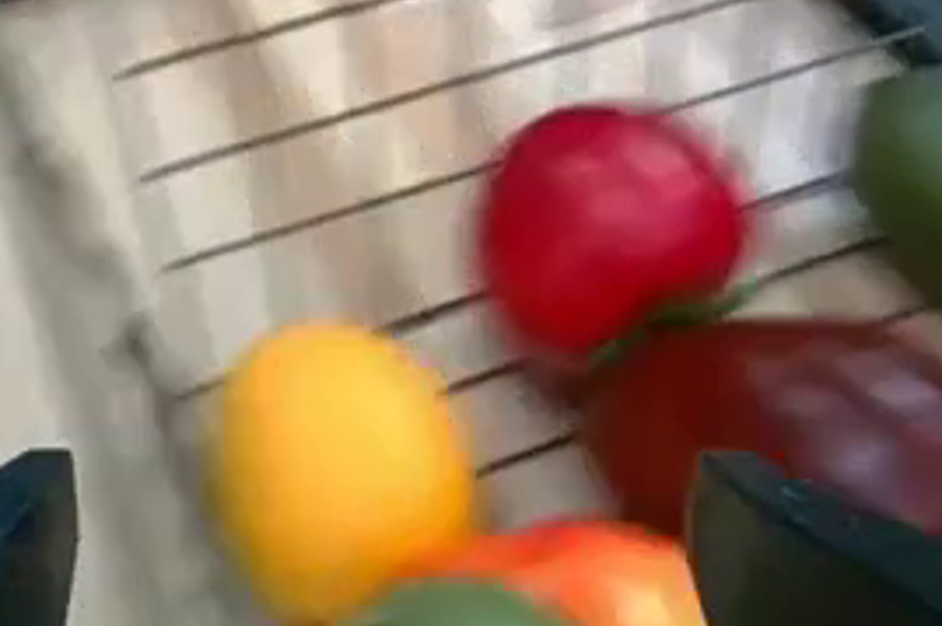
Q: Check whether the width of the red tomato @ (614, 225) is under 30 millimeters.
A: No.
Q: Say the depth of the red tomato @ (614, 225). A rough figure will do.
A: 255 millimeters.
